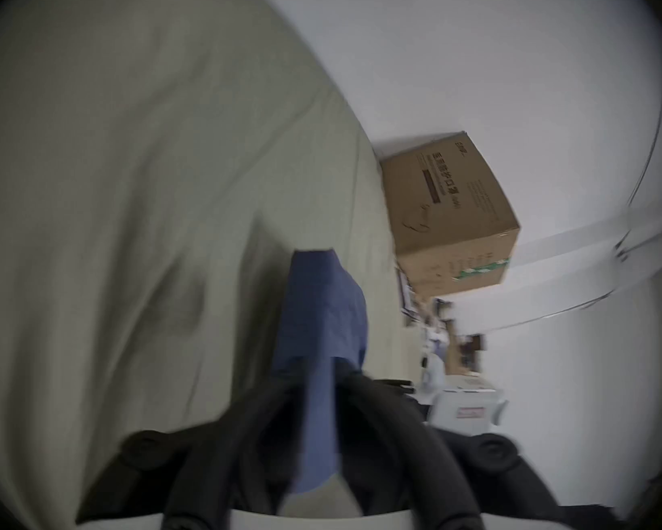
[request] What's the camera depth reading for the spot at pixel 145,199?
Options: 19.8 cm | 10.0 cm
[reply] 10.0 cm
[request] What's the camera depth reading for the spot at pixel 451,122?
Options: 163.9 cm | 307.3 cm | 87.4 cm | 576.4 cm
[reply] 87.4 cm
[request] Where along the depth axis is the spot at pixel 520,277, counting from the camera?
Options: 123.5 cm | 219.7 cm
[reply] 219.7 cm
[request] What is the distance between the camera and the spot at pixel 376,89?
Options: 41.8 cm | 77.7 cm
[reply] 77.7 cm
